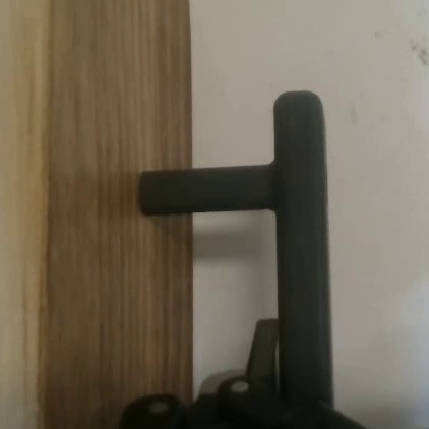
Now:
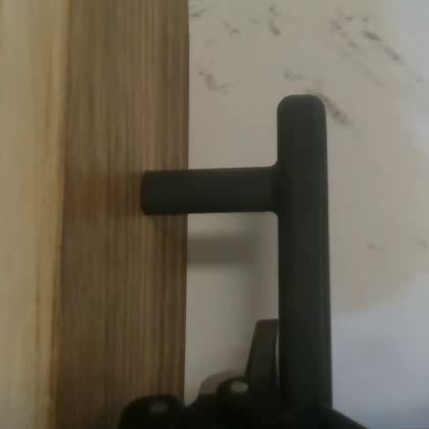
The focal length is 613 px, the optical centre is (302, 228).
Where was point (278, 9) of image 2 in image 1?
out of view
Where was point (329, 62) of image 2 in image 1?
out of view
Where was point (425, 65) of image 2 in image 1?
out of view
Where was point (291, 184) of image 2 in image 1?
moved
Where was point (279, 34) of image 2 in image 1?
out of view
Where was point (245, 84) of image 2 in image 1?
out of view
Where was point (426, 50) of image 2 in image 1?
out of view
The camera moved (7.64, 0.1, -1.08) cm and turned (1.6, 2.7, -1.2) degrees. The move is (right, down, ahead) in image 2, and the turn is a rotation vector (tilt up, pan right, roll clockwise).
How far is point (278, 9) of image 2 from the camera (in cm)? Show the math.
Same point in image 1: out of view, so can't triangulate
Depth ≈ 26.0 cm
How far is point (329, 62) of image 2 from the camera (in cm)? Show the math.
Same point in image 1: out of view, so can't triangulate
Depth ≈ 25.5 cm
